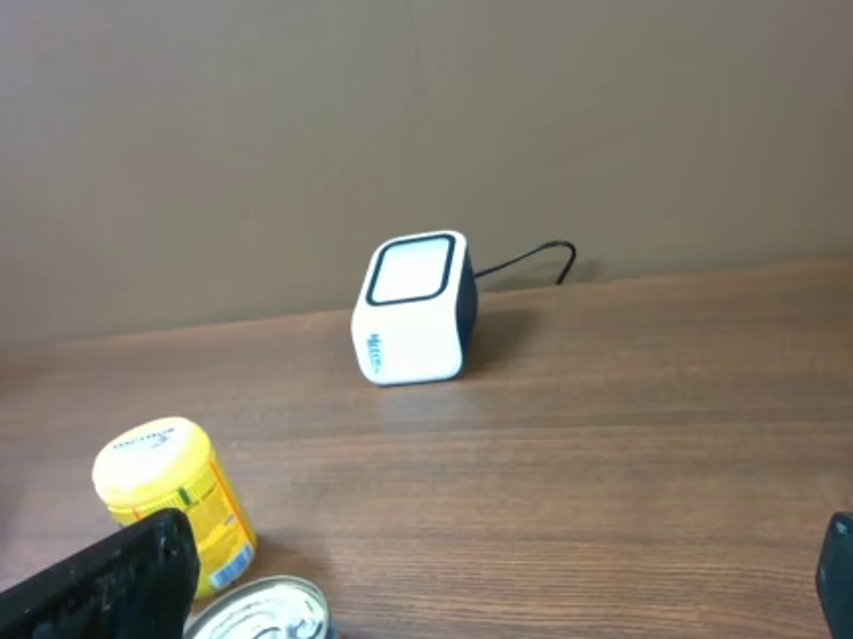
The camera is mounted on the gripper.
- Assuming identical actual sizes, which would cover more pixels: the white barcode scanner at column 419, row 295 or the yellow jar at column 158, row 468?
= the yellow jar
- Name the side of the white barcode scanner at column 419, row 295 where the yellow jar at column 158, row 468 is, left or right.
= left
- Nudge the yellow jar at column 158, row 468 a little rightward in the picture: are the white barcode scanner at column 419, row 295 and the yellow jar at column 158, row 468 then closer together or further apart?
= closer together
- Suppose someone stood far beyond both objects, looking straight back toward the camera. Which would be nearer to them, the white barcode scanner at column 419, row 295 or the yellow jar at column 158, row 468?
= the white barcode scanner
